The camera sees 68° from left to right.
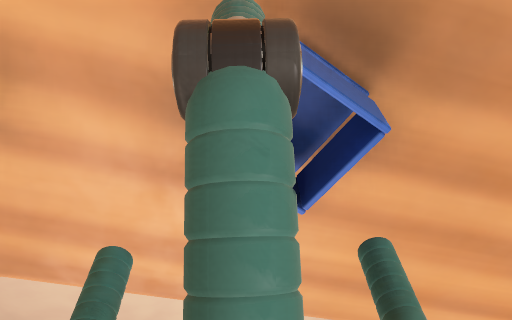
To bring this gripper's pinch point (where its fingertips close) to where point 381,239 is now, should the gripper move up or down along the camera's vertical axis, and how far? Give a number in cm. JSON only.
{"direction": "down", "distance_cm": 1.8}

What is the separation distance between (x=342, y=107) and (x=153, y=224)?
113 mm

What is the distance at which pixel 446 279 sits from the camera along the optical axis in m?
0.233

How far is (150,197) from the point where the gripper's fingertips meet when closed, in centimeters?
7.5

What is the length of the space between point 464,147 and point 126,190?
6.37 inches

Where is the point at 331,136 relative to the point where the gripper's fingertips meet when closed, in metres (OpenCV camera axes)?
(0.038, -0.022, 0.040)

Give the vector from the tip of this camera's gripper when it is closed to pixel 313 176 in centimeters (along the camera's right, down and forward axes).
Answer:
(2.8, -0.5, 2.6)

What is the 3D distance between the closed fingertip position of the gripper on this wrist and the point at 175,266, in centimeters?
10.9

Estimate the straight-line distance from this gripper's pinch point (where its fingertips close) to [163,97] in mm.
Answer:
57

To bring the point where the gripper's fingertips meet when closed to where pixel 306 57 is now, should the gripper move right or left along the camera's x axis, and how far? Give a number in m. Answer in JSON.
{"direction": "right", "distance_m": 0.021}

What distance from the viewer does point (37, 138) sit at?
6.62 inches

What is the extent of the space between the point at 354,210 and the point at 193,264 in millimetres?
168

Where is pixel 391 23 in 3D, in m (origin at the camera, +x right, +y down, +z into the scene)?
(0.051, -0.051, 0.144)

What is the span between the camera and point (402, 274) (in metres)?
0.133

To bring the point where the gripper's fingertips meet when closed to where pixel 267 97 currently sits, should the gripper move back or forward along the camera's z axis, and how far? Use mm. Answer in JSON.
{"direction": "back", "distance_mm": 88}

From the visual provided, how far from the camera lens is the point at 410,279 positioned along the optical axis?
0.762 ft

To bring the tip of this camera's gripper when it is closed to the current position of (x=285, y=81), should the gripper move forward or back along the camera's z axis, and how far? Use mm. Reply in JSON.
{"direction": "back", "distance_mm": 85}

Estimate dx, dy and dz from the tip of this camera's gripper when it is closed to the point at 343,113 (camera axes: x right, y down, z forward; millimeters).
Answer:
(41, -31, 30)

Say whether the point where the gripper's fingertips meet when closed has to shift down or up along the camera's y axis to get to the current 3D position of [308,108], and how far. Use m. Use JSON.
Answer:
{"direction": "up", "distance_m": 0.033}

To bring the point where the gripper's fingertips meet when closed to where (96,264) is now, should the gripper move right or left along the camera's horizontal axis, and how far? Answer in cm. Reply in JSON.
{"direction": "left", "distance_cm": 5.3}
